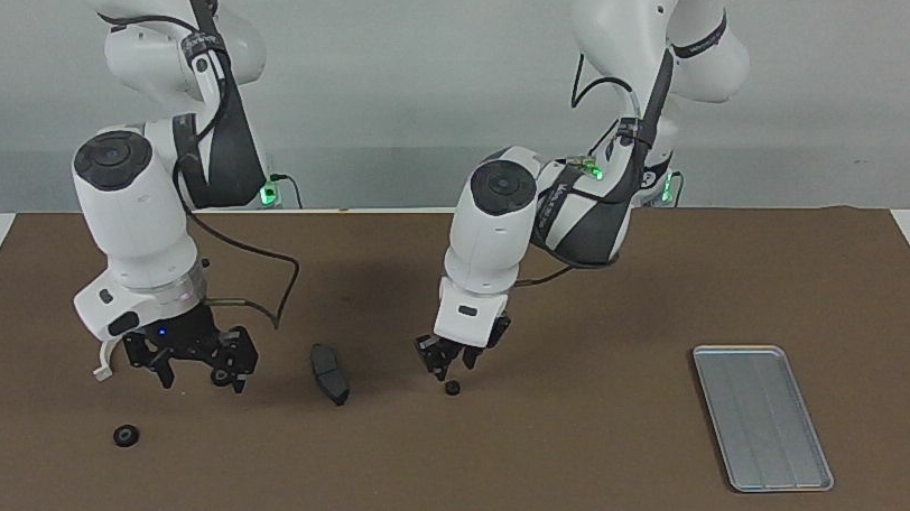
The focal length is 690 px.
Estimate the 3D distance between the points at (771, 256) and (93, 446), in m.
1.119
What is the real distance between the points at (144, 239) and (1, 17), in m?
1.321
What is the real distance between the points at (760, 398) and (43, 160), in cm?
187.1
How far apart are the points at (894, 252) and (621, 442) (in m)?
0.660
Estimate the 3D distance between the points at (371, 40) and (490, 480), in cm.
117.1
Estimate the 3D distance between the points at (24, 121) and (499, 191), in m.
1.608
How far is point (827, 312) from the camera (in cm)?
112.3
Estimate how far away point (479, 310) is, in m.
0.787
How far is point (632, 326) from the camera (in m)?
1.102
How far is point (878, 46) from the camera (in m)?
1.720
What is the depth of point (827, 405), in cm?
101.9
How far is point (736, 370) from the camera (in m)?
1.044
